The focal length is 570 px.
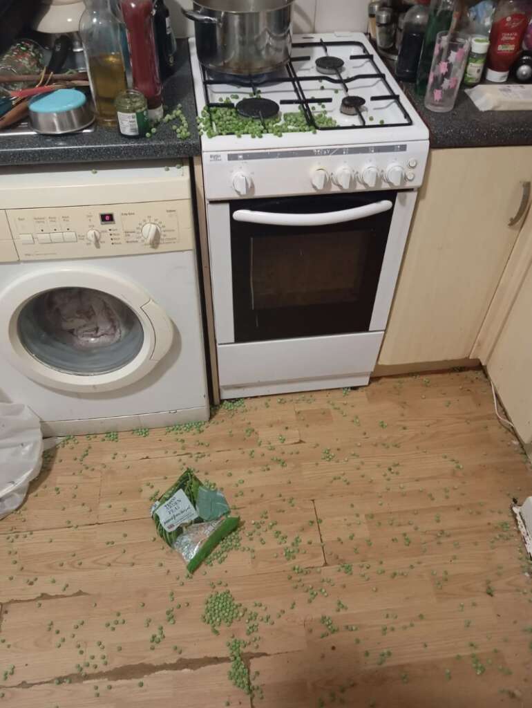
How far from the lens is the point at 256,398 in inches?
81.2

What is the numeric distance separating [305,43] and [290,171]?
0.67 m

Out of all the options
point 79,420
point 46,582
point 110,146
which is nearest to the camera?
point 110,146

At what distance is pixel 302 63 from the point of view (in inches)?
67.5

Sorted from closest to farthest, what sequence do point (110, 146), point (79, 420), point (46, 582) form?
point (110, 146)
point (46, 582)
point (79, 420)

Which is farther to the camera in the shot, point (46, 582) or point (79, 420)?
point (79, 420)

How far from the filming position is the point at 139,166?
4.65 feet

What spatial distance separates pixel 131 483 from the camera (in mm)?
1807

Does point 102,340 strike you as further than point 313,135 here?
Yes

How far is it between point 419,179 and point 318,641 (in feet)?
4.05

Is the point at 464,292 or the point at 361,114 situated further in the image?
the point at 464,292

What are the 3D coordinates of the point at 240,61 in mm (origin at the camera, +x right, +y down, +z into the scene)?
(-68, -784, 1524)

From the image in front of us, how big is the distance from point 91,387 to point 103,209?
59 centimetres

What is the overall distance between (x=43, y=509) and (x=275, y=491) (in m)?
0.71

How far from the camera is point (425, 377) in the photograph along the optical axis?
214 cm

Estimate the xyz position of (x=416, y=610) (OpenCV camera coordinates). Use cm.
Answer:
(41, 70, 155)

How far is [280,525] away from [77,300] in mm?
907

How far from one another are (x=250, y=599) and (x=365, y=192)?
1.14 metres

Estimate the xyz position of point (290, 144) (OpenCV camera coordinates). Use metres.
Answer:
(0.06, -0.51, 1.38)

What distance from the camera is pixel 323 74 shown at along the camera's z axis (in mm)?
1664

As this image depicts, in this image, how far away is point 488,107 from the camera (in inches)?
59.2

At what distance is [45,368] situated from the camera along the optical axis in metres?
1.67

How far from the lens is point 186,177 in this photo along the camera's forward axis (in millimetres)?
1377
